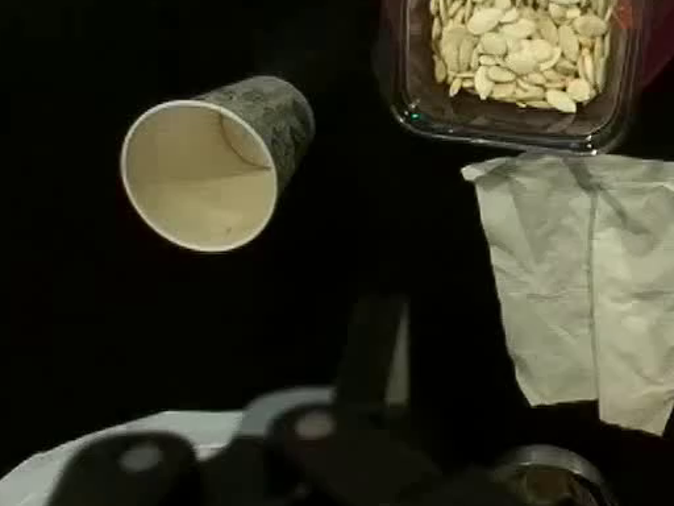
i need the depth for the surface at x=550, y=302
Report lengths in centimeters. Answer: ~64.4 cm
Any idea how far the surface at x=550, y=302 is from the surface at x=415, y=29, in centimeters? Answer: ~21.2 cm
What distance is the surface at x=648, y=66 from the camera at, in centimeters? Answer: ~54.0 cm
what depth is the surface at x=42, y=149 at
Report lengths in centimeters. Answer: ~71.5 cm
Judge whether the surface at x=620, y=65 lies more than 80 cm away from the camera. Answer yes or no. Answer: no
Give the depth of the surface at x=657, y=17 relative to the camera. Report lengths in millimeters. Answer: ~527 mm
